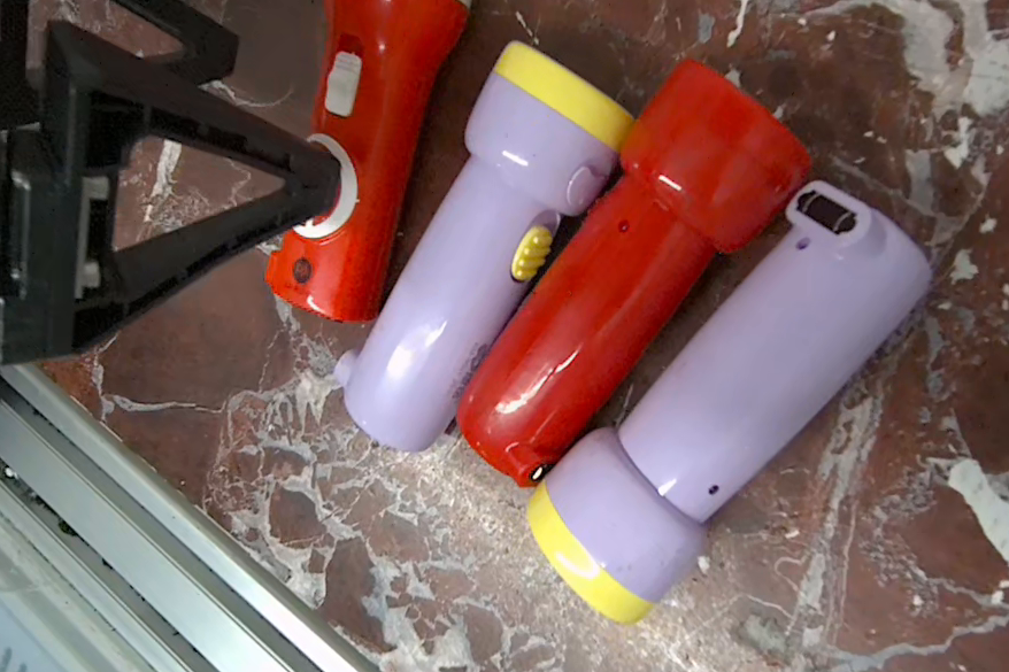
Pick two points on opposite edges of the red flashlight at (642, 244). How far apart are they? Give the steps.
Actual size ≈ 11.8 cm
Edge pixels: (476, 451), (757, 103)
Apparent size = √((757 − 476)² + (451 − 103)²) = 447 px
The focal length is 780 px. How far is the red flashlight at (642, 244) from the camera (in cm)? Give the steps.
Depth = focal length × actual size / apparent size = 780 × 11.8 / 447 = 20.6 cm
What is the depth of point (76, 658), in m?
0.328
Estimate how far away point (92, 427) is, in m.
0.336
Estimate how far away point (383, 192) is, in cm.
25.5
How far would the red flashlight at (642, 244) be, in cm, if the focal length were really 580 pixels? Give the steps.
Depth = focal length × actual size / apparent size = 580 × 11.8 / 447 = 15.3 cm
